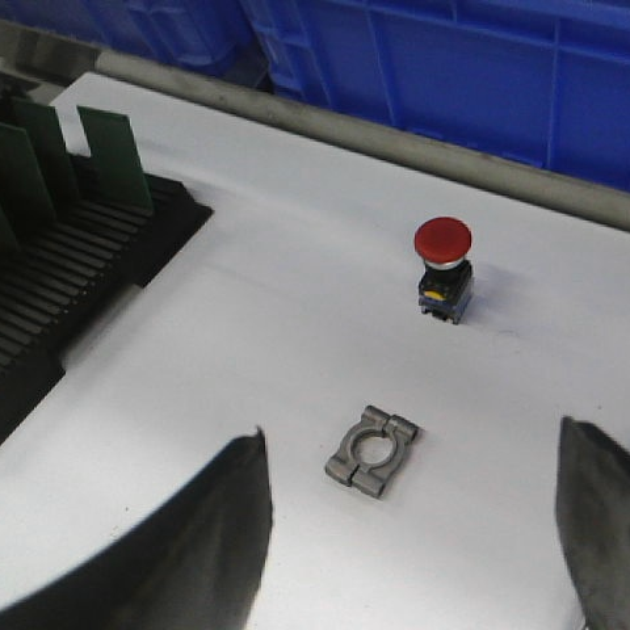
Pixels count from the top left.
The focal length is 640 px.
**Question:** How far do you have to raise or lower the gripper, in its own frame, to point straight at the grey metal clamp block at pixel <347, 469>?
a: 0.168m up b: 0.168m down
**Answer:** b

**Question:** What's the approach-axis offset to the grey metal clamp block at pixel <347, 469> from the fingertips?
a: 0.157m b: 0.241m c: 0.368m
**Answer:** b

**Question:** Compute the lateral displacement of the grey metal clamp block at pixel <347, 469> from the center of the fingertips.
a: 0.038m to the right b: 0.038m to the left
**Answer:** b

